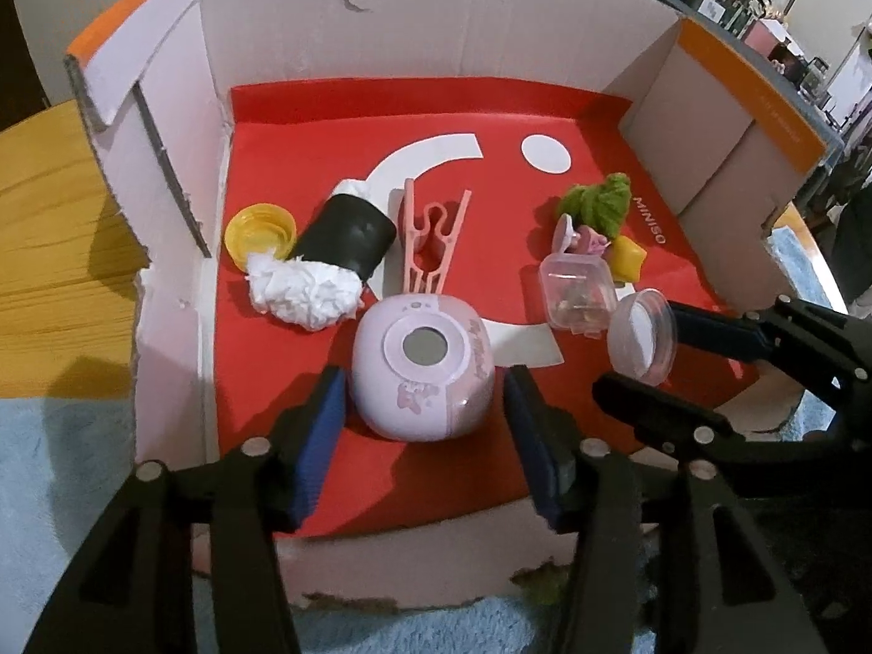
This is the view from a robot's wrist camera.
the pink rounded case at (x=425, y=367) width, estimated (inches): 1.7
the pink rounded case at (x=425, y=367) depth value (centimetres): 10.5
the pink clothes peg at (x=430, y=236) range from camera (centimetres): 15.6
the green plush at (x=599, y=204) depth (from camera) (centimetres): 16.5
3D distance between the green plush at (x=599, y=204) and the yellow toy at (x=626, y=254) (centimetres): 2.7
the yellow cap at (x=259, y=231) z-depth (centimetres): 14.5
